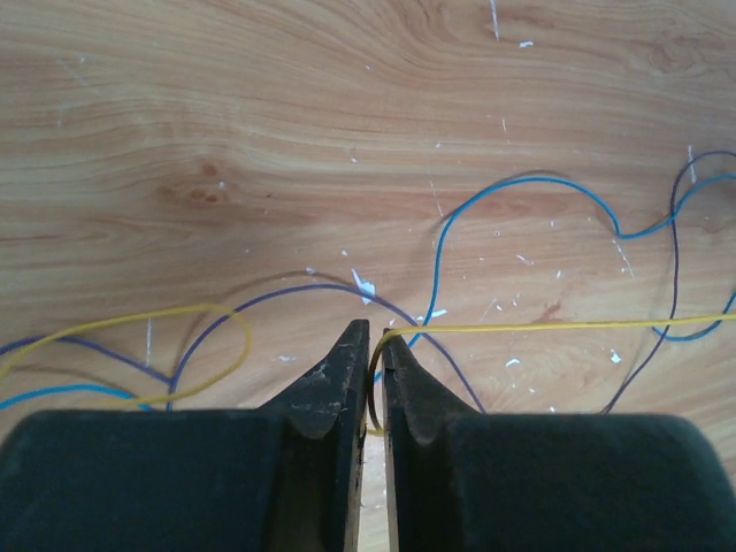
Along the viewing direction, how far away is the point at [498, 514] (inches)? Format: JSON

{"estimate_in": 1.4}

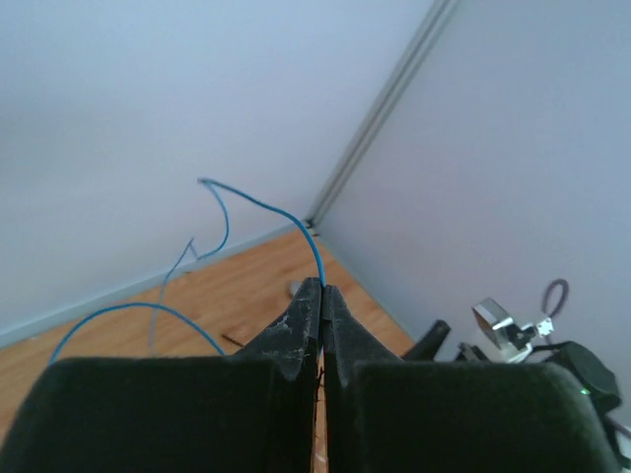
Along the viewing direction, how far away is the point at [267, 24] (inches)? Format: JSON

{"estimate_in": 19.1}

